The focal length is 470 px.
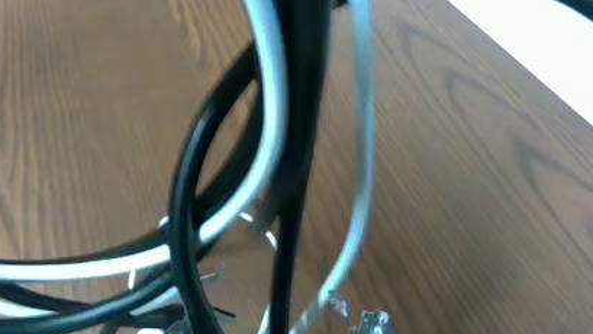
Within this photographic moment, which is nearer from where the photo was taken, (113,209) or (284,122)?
(284,122)

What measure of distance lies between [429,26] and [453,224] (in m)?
0.289

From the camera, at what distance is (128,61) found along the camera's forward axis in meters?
0.439

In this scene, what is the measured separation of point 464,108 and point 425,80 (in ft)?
0.162

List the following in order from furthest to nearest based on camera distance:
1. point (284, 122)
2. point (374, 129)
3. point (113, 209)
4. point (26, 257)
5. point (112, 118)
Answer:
point (374, 129) → point (112, 118) → point (113, 209) → point (26, 257) → point (284, 122)

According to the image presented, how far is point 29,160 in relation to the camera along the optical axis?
1.129 ft

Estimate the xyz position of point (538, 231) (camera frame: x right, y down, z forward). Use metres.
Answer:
(0.194, 0.052, 0.386)

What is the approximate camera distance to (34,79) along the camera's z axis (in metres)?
0.403

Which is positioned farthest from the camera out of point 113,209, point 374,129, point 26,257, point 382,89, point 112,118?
point 382,89

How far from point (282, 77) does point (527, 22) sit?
54.8 cm

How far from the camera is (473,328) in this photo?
318mm

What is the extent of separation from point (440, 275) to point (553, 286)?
0.087 metres

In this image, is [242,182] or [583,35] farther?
[583,35]

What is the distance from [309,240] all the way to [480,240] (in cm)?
13.6

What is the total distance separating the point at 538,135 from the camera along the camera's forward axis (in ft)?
1.537

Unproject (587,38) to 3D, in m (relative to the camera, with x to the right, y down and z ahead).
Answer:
(0.286, -0.126, 0.485)

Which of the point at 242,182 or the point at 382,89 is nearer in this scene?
the point at 242,182

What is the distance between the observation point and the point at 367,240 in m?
0.351

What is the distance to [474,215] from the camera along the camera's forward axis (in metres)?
0.386

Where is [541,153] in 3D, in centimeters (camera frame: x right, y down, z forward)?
(22.8, -1.2, 45.3)

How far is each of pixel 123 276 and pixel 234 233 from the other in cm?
8.1

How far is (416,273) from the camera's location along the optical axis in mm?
339

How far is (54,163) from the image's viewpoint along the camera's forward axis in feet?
1.139
